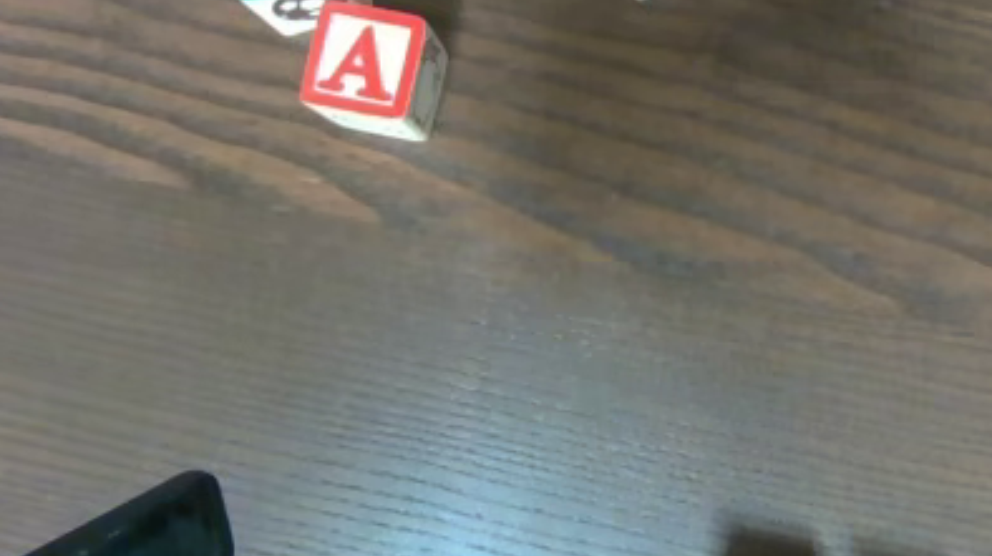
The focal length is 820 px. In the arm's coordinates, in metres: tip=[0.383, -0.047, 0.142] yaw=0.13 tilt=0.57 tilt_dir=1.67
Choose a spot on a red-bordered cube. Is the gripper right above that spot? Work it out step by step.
Red-bordered cube: at (378, 59)
Spot straight below the gripper: (601, 400)
Gap right in the picture ~ -0.062 m
Gap up in the picture ~ 0.094 m
Picture right, in the arm's axes = (cos(yaw), sin(yaw)) = (cos(0.13), sin(0.13)) = (0.992, 0.130)
Picture up, in the arm's axes = (-sin(yaw), cos(yaw)) = (-0.130, 0.992)
Move = gap right * picture right + gap up * picture up = -0.062 * (0.992, 0.130) + 0.094 * (-0.130, 0.992) = (-0.074, 0.085) m
Goal = tip + move = (0.383, -0.047) + (-0.074, 0.085) = (0.309, 0.038) m
Distance to move = sqrt((-0.074)**2 + 0.085**2) = 0.113 m
Lined up (within 0.02 m)? 0.113 >= 0.02, so no
